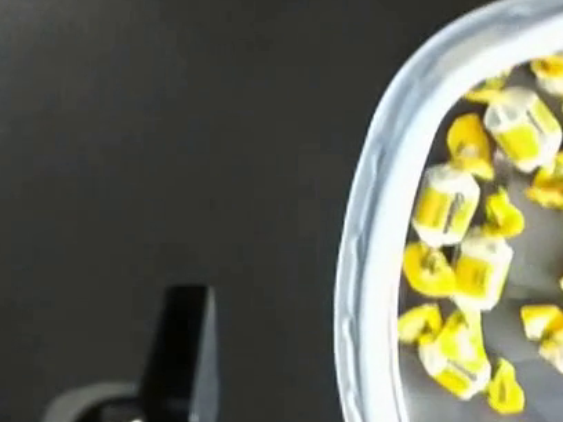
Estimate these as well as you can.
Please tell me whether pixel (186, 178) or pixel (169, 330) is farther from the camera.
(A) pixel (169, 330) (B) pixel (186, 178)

(B)

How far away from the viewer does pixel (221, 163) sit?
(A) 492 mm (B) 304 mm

(B)

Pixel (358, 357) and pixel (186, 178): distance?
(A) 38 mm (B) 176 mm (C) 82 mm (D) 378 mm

(C)

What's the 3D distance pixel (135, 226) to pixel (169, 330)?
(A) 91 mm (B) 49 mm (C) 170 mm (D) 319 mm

(C)

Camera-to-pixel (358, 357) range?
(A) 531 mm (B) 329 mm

(B)

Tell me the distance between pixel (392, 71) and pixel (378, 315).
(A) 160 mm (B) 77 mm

(B)

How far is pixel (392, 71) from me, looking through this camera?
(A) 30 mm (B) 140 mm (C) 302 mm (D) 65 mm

(C)

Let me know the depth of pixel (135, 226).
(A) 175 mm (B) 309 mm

(B)

